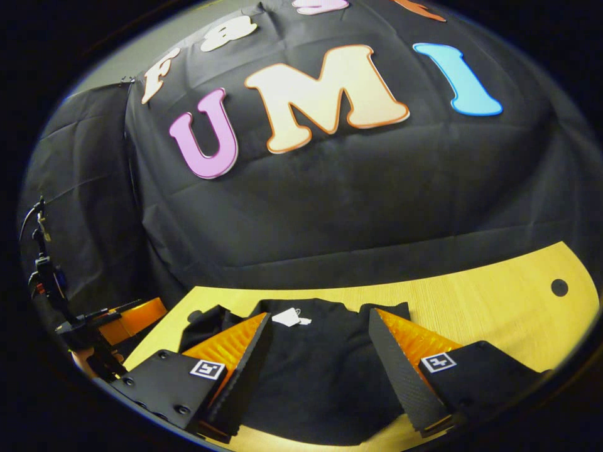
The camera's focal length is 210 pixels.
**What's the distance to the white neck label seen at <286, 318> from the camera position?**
0.334 m

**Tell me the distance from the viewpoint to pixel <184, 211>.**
0.694 m

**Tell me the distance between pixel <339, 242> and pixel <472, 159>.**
0.458 m

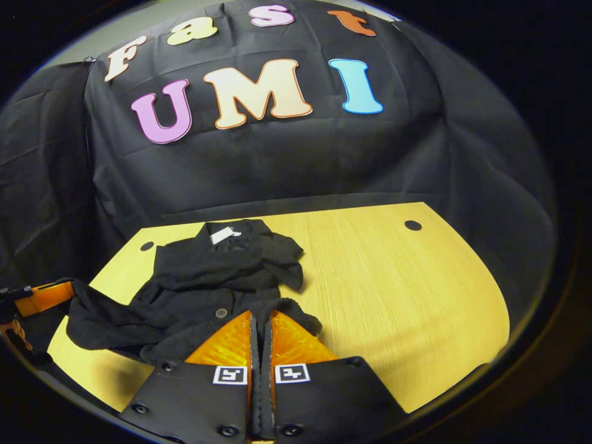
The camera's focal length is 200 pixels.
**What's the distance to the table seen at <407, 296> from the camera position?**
0.307 m

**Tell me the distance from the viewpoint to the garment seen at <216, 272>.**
0.337 m

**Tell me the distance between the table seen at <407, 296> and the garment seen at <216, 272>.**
0.357 m

